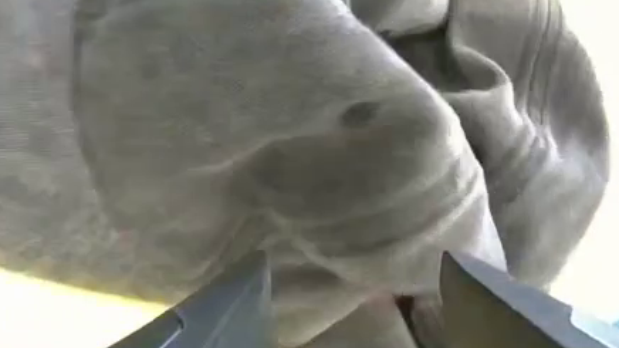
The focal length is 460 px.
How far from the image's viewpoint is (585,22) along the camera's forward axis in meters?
0.271

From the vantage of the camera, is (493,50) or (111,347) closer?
(111,347)

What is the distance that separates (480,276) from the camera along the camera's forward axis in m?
0.088

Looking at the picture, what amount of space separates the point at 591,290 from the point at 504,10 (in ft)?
0.504

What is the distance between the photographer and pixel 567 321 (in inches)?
2.71

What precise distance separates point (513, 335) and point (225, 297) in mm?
49

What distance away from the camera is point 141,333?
67mm

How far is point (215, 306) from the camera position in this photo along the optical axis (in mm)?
75

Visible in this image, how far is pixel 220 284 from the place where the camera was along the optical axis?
0.276ft

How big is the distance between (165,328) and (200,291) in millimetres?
15

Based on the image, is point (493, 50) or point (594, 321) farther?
point (493, 50)

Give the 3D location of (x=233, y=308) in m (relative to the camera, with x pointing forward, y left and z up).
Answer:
(0.074, 0.012, -0.022)

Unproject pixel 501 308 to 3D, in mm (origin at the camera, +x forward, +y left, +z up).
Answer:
(77, -33, -23)

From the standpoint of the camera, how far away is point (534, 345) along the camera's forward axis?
0.068 meters

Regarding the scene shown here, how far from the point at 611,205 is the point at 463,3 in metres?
0.145

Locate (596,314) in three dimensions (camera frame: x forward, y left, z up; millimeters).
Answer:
(238, -154, -75)

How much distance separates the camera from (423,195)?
5.85 inches

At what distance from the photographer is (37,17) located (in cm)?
16.3

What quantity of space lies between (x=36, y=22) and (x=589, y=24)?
283 mm

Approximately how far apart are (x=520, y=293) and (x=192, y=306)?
5.7cm
